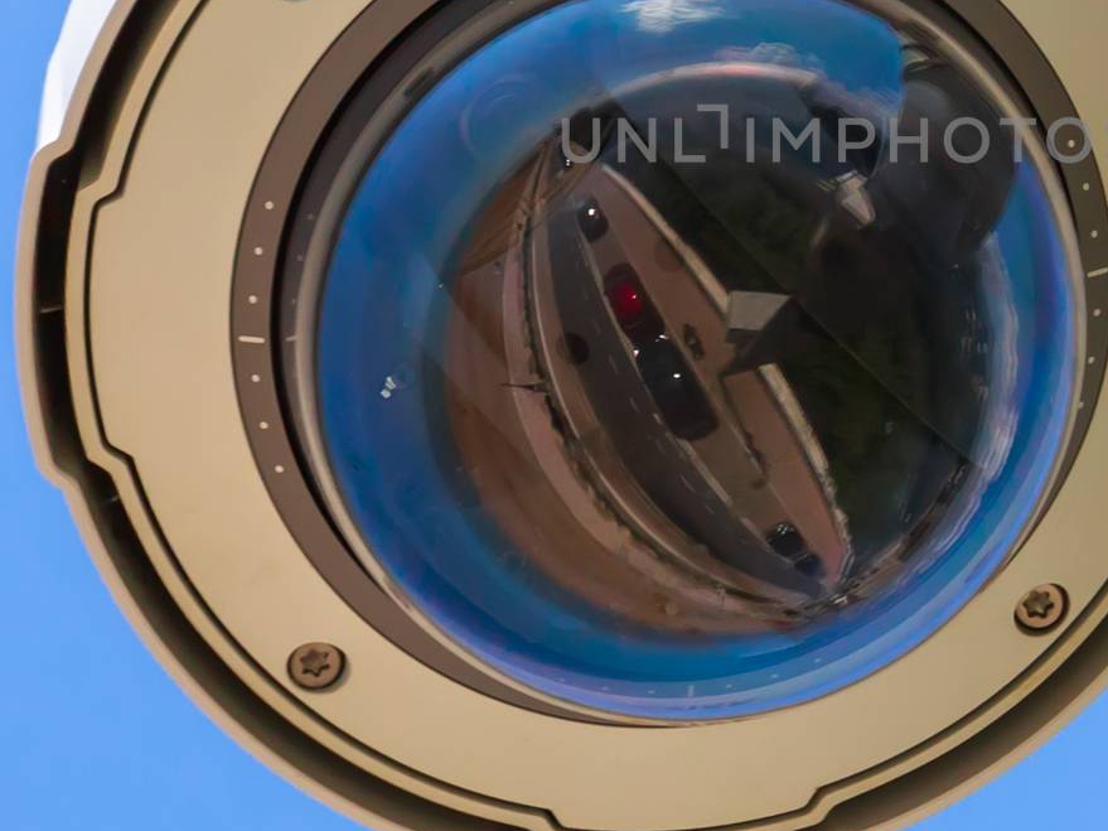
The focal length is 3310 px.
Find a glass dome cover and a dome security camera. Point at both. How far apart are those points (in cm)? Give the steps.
Glass dome cover: pixel (688, 328), depth ≈ 54.6 cm
Dome security camera: pixel (644, 252), depth ≈ 54.7 cm
Difference in the image plane ≈ 1.5 cm
Depth difference = 54.7 − 54.6 = 0.1 cm
Total distance = √(difference in the image plane² + depth difference²) = √(1.5² + 0.1²) = 1.5 cm
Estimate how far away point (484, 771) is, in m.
0.601
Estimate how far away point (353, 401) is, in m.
0.563
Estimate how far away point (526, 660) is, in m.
0.579
